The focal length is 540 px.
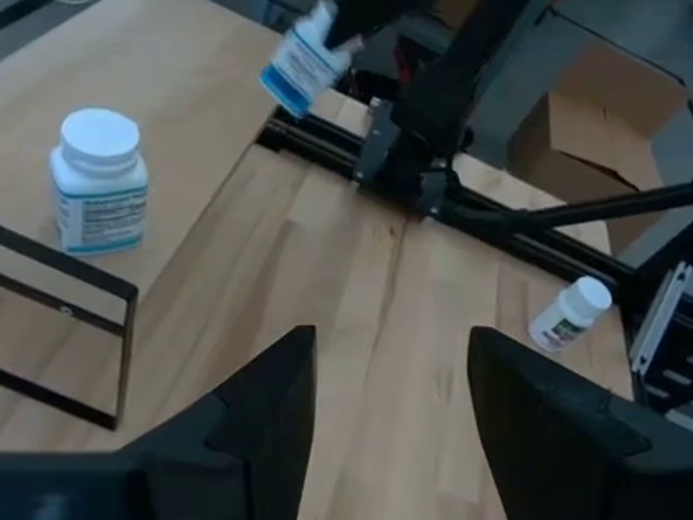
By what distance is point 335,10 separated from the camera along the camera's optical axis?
0.401 meters

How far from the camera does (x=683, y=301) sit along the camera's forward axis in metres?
0.773

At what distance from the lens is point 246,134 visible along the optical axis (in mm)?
462

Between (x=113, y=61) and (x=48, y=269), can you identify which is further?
(x=113, y=61)

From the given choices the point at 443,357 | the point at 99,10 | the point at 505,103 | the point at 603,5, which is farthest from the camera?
the point at 603,5

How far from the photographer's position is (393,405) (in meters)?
0.520

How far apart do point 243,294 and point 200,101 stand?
7.43 inches

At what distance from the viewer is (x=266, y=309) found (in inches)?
21.13

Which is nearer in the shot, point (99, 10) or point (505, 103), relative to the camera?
point (99, 10)

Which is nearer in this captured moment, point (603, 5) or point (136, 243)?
point (136, 243)

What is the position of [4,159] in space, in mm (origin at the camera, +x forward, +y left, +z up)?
(357, 229, 67)

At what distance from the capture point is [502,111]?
2.871 meters

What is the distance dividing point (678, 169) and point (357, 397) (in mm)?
3303

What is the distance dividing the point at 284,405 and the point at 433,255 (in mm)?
620

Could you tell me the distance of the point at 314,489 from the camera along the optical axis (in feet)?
1.451

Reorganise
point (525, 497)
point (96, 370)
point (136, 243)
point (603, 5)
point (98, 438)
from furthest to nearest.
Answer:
point (603, 5) > point (96, 370) > point (98, 438) > point (136, 243) > point (525, 497)

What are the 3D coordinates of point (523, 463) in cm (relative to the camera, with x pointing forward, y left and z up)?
(8.2, -2.7, -3.1)

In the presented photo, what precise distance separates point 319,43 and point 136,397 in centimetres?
31.9

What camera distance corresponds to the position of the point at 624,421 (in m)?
0.067

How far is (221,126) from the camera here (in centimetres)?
45.6

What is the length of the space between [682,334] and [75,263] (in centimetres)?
79.1

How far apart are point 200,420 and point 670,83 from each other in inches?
113.24

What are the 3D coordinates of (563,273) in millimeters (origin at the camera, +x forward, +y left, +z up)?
(744, -304, -18)
